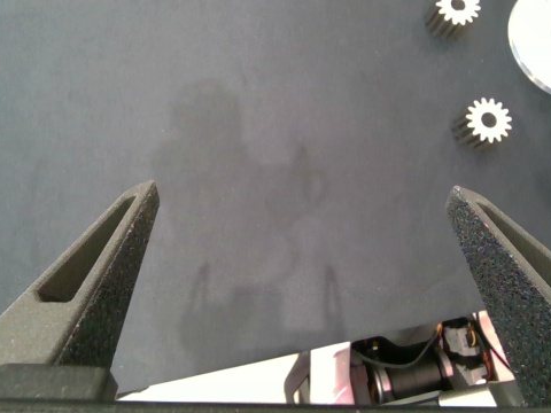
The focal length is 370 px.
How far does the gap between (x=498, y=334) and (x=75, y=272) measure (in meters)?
0.108

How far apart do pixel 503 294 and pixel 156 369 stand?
0.279 metres

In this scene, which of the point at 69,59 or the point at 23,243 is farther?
the point at 69,59

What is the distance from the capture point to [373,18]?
36.6 centimetres

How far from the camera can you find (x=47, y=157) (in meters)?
0.319

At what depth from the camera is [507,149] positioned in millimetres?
354

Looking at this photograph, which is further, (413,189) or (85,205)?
(413,189)

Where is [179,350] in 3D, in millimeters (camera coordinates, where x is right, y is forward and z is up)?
(-79, 304, -118)

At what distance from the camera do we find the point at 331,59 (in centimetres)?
35.6

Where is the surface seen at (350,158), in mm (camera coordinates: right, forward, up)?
(69, 342, 44)

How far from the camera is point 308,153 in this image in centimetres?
33.9

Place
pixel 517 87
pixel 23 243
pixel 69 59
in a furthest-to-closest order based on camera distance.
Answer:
pixel 517 87
pixel 69 59
pixel 23 243

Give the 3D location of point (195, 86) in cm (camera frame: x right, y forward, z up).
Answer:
(-7.3, 34.1, 11.0)

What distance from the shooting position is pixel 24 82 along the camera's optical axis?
1.078 feet

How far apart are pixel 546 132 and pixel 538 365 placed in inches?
14.24

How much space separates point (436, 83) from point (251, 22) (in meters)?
0.188

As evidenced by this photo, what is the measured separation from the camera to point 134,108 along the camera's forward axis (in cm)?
33.3

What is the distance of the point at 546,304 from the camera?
78 millimetres

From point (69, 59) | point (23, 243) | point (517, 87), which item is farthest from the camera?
point (517, 87)

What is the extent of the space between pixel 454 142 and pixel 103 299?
348 millimetres

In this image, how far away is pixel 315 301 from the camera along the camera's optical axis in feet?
1.047

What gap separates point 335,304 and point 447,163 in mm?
167

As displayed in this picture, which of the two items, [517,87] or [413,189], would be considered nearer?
[413,189]
